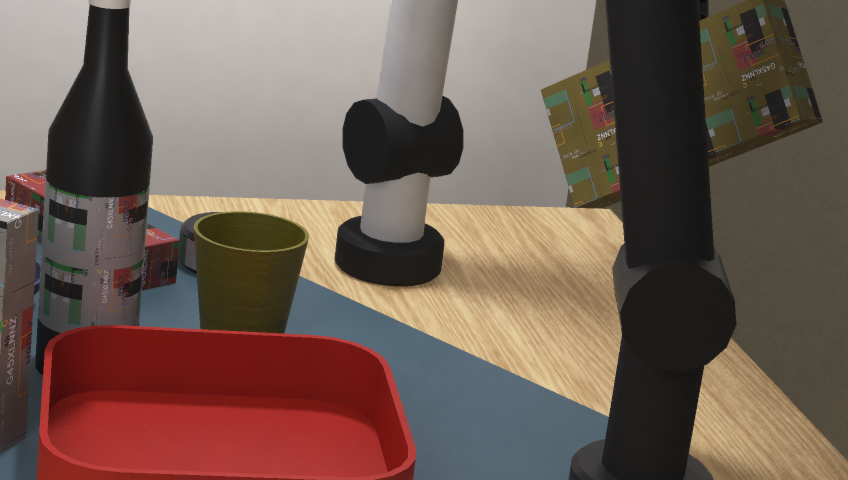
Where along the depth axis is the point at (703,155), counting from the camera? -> 133 centimeters
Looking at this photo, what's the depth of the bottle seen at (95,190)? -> 147 centimeters
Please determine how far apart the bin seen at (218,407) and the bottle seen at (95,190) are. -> 18 centimeters
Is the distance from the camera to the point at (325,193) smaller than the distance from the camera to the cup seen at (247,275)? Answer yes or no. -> no
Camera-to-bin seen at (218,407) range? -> 151 centimeters
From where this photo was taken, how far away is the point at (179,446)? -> 144 centimeters
